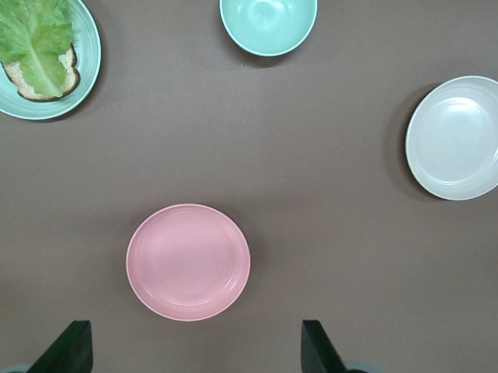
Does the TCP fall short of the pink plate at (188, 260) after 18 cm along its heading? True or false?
true
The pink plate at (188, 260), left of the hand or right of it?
left
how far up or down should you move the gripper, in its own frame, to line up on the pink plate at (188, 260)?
8.6 cm down
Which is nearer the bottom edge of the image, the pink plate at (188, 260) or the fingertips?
the fingertips
